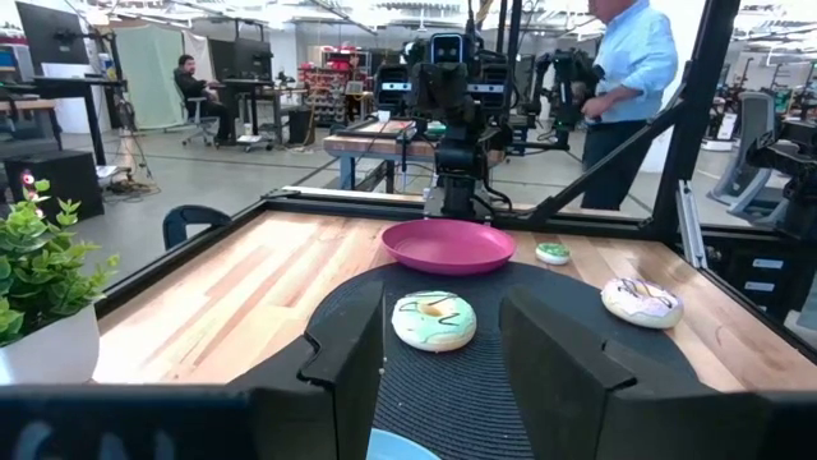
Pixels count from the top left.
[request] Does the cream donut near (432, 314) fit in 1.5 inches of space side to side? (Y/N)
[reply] N
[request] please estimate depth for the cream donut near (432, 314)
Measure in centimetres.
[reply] Depth: 42.1 centimetres.
